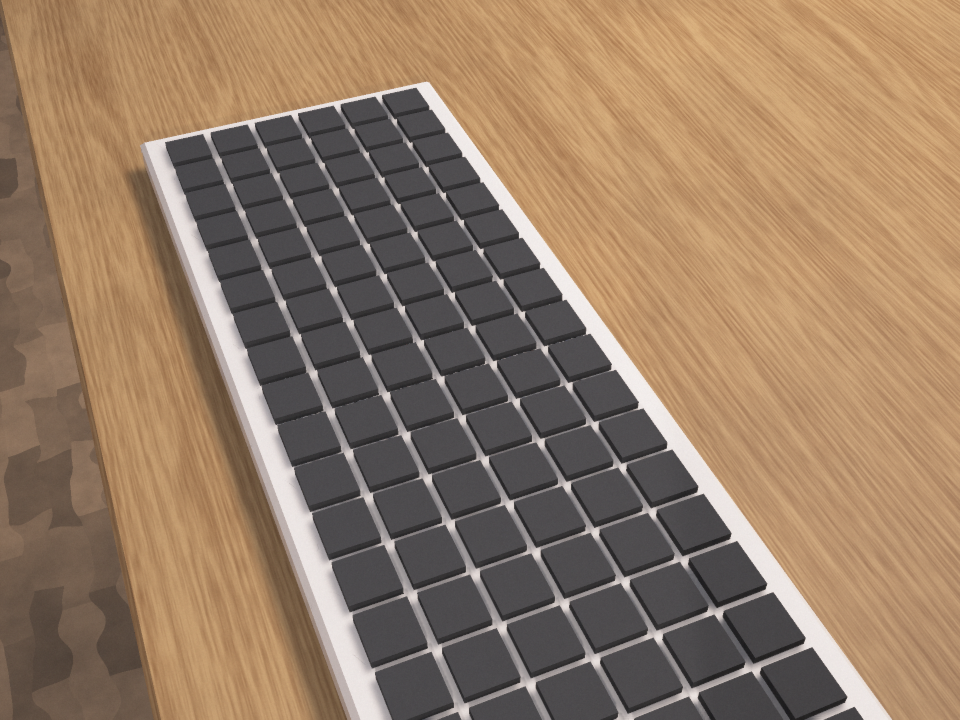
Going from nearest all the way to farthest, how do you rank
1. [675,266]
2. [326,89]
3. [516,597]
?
1. [516,597]
2. [675,266]
3. [326,89]

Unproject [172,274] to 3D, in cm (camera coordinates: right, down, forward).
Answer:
(-11.8, -3.3, 44.7)

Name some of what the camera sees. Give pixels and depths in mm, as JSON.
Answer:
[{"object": "keyboard", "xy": [469, 441], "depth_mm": 364}]

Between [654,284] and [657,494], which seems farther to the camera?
[654,284]

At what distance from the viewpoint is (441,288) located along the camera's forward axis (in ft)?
1.36

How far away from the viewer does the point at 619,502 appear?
34.7cm

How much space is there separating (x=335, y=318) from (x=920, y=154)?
0.896 ft

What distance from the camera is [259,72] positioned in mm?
553

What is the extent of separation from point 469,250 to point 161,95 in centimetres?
19.5

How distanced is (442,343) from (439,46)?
229 mm

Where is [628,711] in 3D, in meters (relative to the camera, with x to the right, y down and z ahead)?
(0.038, 0.091, 0.301)

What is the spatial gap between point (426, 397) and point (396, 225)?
0.09 meters

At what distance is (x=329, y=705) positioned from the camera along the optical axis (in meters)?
0.32

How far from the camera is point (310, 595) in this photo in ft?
1.08

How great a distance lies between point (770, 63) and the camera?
0.56 metres

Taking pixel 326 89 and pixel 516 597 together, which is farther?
pixel 326 89

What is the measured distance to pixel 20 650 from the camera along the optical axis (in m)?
1.32

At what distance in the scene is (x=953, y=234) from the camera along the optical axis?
1.530 ft
